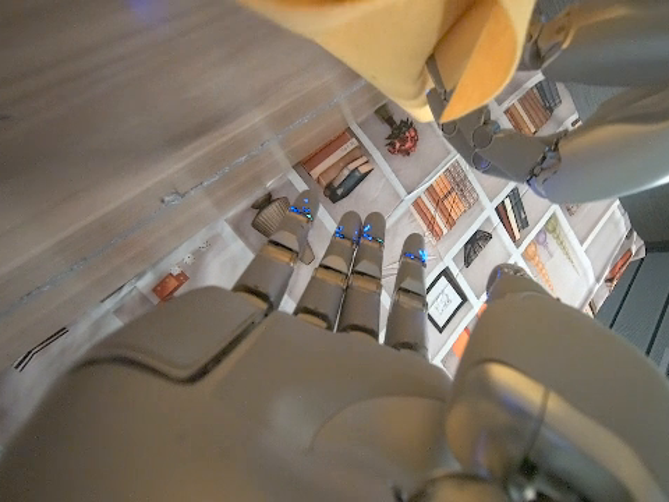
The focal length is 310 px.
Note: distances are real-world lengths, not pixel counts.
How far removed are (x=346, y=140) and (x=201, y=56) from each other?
51.5cm

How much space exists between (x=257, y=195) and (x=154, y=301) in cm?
21.0

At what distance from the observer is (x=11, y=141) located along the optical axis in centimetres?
8.6

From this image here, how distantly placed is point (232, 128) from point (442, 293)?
1.892 ft

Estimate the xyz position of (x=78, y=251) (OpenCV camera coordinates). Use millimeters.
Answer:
(-155, 1, 206)

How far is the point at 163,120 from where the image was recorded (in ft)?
0.410

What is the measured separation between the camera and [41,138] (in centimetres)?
9.1

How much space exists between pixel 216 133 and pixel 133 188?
0.162ft

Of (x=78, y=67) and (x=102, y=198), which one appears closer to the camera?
(x=78, y=67)

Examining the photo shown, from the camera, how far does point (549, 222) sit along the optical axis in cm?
81.6

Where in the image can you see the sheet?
(397, 41)

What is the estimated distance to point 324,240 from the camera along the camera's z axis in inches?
22.33

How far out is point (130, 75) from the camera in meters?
0.091

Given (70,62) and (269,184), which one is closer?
(70,62)

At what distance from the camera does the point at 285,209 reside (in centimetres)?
54.5

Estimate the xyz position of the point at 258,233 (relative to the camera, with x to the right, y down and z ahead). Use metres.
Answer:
(-0.123, -0.026, 0.528)

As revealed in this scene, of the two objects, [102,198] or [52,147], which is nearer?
[52,147]

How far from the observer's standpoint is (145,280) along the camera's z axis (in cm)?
47.2
